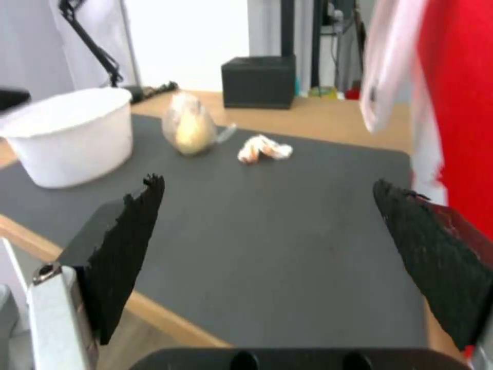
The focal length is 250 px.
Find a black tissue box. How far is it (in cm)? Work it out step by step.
Location: (256, 81)
Edge pixels: (222, 82), (295, 82)
Span in the image = 295 - 222 = 73 px
Real span: about 20.6 cm
Depth = focal length * real span / span in the image = 250 * 20.6 / 73 = 70.5 cm
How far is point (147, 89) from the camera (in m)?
1.035
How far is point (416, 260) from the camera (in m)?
0.094
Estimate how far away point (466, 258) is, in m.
0.074
